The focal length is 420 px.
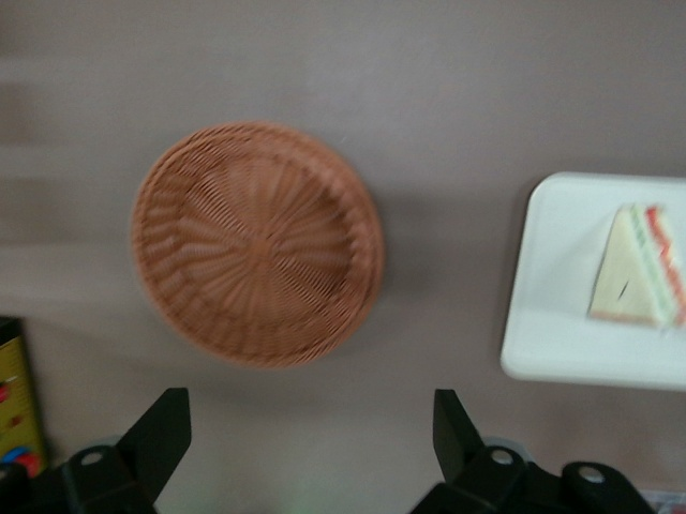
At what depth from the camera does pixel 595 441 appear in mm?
588

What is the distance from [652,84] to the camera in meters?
0.447

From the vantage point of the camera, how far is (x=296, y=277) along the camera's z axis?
0.530 meters

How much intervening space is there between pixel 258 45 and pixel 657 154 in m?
0.465

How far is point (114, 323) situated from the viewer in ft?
1.903

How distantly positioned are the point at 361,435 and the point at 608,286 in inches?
15.23

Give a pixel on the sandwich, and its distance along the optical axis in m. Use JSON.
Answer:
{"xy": [639, 267], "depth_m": 0.453}

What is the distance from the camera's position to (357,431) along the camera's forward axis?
1.996 ft

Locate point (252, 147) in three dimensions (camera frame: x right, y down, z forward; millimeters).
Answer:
(-105, -129, 464)

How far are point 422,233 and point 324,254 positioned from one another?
124mm

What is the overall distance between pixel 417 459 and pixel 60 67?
694 mm

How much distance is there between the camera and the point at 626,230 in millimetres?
478

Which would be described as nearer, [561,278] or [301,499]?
[561,278]

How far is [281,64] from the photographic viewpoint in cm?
46.5

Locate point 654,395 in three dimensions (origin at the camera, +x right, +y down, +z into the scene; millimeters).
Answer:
(418, 181, 560)

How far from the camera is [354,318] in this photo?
49.9 centimetres

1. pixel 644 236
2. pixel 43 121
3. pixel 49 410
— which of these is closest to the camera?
pixel 644 236

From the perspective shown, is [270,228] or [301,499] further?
[301,499]
